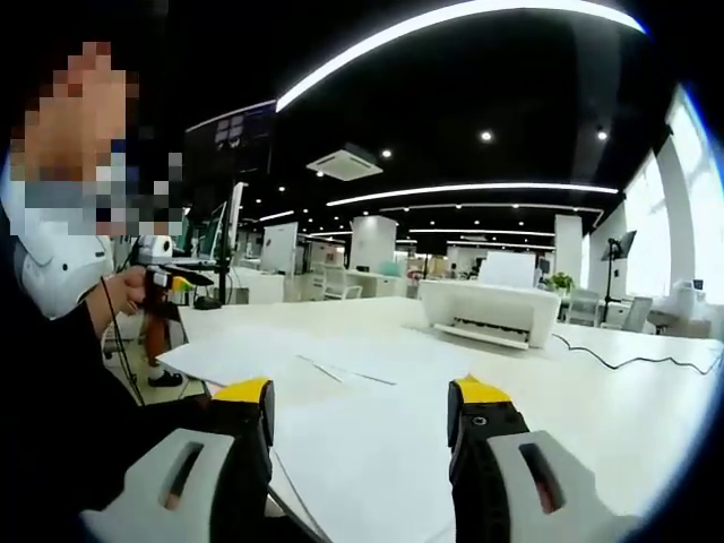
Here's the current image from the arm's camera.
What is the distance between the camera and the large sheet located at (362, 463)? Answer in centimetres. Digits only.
17
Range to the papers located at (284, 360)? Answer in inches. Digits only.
15
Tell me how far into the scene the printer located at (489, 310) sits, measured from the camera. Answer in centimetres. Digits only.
59
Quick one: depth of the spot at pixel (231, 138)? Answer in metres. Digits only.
0.82
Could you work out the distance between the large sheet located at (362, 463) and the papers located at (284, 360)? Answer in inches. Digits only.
10
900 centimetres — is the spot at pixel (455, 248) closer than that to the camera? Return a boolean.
True
